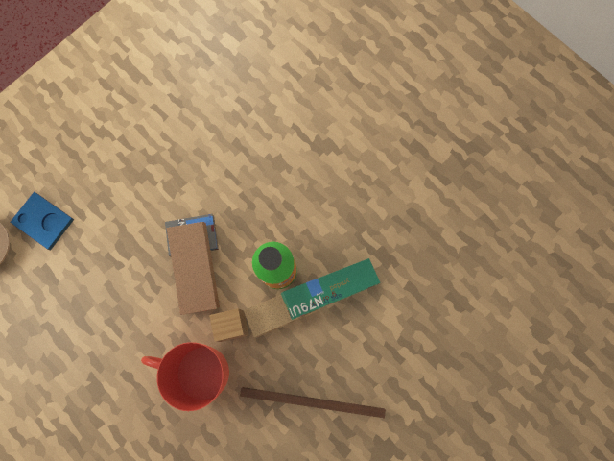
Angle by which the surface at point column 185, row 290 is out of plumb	80 deg
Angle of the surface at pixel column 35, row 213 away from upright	90 deg
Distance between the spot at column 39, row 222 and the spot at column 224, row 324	35 centimetres
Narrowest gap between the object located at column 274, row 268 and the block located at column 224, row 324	5 centimetres
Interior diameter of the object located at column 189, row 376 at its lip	9 centimetres
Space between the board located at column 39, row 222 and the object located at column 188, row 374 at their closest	24 centimetres
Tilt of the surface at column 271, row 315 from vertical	90 deg
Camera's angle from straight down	12 deg
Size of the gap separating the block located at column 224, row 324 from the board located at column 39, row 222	28 centimetres
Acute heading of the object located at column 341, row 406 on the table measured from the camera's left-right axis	8 deg
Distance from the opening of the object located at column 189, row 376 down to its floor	8 centimetres
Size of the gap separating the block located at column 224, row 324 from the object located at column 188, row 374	1 centimetre
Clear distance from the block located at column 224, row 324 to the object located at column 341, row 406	7 centimetres
